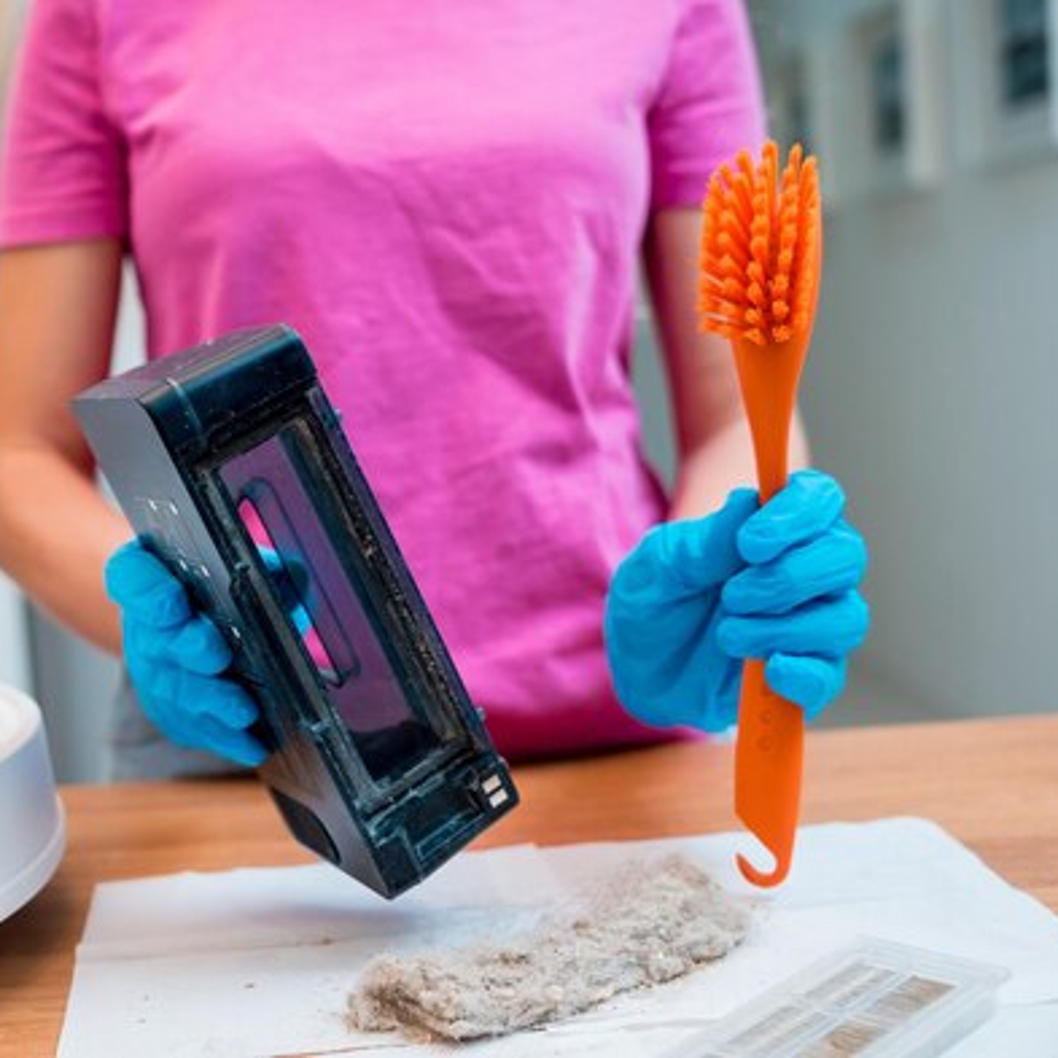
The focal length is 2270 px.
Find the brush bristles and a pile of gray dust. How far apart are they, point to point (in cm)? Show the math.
Brush bristles: at (760, 249), depth ≈ 79.8 cm
Pile of gray dust: at (558, 959), depth ≈ 79.7 cm
Offset across the image ≈ 26.0 cm
Depth offset = 79.8 − 79.7 = 0.1 cm
Distance = √(offset across the image² + depth offset²) = √(26.0² + 0.1²) = 26.0 cm
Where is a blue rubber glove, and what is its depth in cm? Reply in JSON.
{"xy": [738, 607], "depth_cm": 87.0}
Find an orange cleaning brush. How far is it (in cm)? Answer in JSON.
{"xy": [765, 370], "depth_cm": 81.8}
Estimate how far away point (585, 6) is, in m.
1.126
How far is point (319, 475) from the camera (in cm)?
80.5
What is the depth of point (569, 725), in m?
1.091
